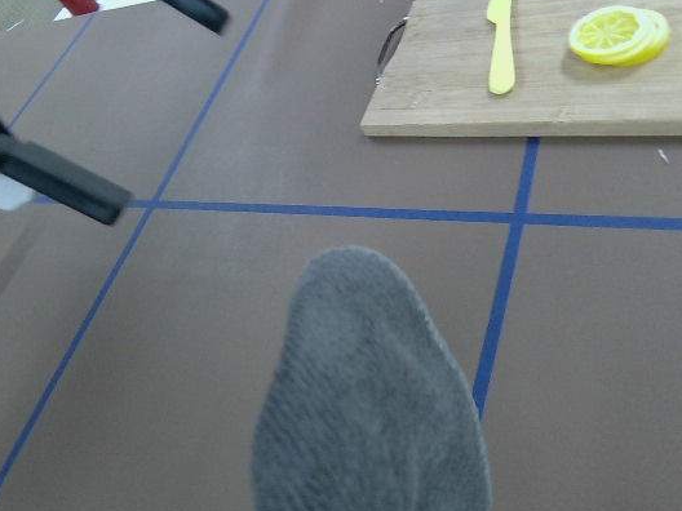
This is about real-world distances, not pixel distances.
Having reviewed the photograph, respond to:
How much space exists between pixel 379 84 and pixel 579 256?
0.887 ft

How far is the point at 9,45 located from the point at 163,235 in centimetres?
75.3

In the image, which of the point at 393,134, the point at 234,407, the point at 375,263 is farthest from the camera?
the point at 393,134

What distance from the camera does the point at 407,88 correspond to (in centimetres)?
57.1

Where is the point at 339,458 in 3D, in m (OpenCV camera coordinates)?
(-0.001, 0.050, 0.148)

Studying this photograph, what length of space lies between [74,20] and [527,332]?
990 millimetres

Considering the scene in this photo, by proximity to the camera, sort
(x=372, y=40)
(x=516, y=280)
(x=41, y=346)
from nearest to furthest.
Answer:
(x=516, y=280) < (x=41, y=346) < (x=372, y=40)

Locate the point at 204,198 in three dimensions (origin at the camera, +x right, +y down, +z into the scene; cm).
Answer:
(-14.4, -6.1, 62.7)

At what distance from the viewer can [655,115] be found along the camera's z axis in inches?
17.60

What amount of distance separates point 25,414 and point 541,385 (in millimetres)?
463

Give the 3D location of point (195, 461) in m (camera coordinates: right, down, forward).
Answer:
(-0.112, 0.158, 0.461)

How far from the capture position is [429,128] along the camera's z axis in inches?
21.15

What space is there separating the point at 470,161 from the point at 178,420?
1.067 feet

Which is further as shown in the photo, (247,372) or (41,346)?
(41,346)

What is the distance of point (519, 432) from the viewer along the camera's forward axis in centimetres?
38.1

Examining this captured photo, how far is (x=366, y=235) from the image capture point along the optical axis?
51.4 centimetres

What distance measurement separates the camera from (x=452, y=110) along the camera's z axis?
53.1cm

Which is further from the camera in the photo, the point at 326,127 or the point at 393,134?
the point at 326,127

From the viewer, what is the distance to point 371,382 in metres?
0.166

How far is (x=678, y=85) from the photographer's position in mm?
453

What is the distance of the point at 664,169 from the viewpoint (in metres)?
0.438

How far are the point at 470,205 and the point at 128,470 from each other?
1.146 ft

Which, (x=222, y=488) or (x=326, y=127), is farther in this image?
(x=326, y=127)
